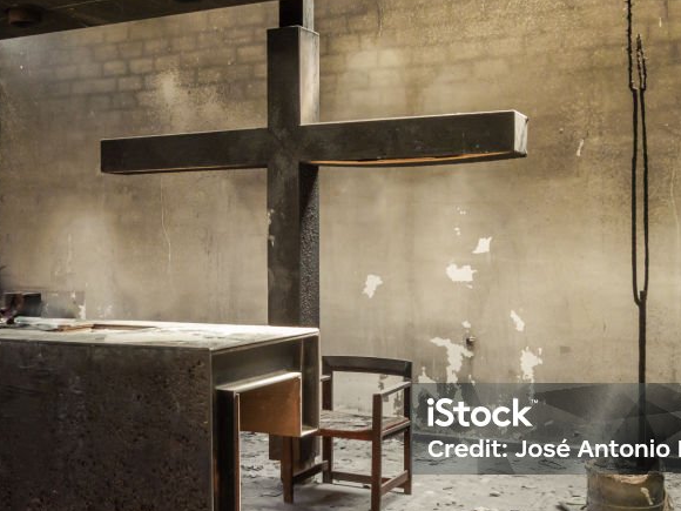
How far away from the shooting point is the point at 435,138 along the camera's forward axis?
12.3 feet

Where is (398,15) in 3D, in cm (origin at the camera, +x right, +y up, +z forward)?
(38, 157, 565)

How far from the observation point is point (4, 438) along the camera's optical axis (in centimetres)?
294

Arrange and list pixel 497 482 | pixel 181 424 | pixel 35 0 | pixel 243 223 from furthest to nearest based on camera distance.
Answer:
pixel 243 223, pixel 497 482, pixel 35 0, pixel 181 424

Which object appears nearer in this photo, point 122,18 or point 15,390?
point 15,390

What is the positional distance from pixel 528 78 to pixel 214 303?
2.66m

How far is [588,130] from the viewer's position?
17.1ft

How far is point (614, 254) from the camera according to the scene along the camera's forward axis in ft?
16.9

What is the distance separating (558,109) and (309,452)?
101 inches

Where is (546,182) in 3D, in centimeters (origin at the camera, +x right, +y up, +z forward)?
(126, 44, 530)

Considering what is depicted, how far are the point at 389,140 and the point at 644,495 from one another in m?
2.03

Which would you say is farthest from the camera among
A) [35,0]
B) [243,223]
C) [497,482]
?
[243,223]

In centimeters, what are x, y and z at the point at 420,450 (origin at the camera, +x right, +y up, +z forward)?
(52, -127, 547)

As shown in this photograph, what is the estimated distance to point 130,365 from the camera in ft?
8.95

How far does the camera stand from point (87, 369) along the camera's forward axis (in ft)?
9.16

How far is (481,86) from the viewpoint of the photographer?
545cm

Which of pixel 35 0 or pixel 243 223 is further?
pixel 243 223

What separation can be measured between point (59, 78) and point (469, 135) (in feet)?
13.6

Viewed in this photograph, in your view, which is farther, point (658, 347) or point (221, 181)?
point (221, 181)

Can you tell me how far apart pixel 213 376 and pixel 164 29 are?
170 inches

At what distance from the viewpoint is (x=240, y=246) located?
6.05m

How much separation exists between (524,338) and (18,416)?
3351 mm

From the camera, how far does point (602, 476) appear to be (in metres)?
4.05
